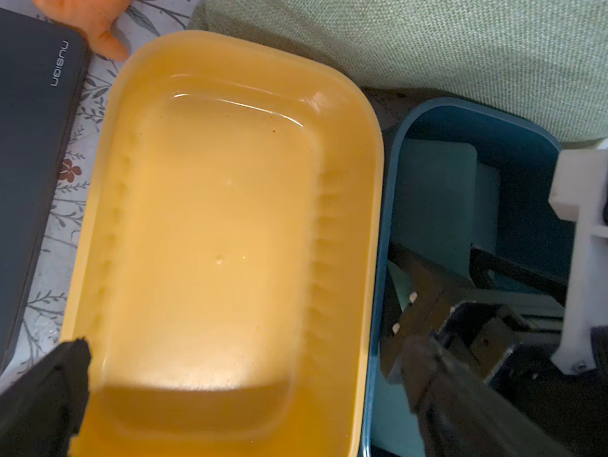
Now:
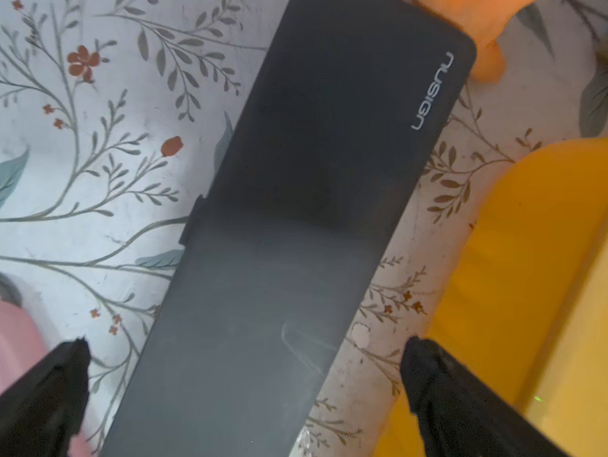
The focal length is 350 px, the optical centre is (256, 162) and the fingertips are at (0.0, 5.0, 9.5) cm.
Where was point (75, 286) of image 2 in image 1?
out of view
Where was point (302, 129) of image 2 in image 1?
out of view
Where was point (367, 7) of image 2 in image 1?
[6, 22]
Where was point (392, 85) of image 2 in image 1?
[32, 63]
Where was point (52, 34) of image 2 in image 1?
out of view
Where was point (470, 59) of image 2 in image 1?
[81, 42]
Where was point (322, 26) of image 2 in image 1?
out of view
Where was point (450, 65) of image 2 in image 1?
[67, 47]
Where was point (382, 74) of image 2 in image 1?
[25, 57]
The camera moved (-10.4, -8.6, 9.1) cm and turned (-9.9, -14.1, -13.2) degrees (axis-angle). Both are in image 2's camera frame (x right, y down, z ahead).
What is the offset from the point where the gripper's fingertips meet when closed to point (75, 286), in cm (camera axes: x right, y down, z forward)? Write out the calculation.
Match in image 1: out of view, so can't triangulate
Estimated depth ≈ 14.8 cm
Right of the camera ≈ -7.6 cm
Down from the camera ≈ 4.9 cm
Offset = (right, down, depth) − fingertips = (-7.6, 4.9, 14.8) − (0.0, 5.0, 9.5) = (-7.6, -0.1, 5.3) cm
Between the fingers? no
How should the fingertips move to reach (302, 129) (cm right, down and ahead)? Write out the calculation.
Match in image 1: out of view, so can't triangulate
Estimated depth ≈ 12.1 cm
Right of the camera = (x − centre x) × depth ÷ focal length = (302 − 256) × 12.1 ÷ 350 = 1.6 cm
Down from the camera = (y − centre y) × depth ÷ focal length = (129 − 162) × 12.1 ÷ 350 = -1.1 cm
Offset = (right, down, depth) − fingertips = (1.6, -1.1, 12.1) − (0.0, 5.0, 9.5) = (1.6, -6.1, 2.6) cm
Between the fingers? no
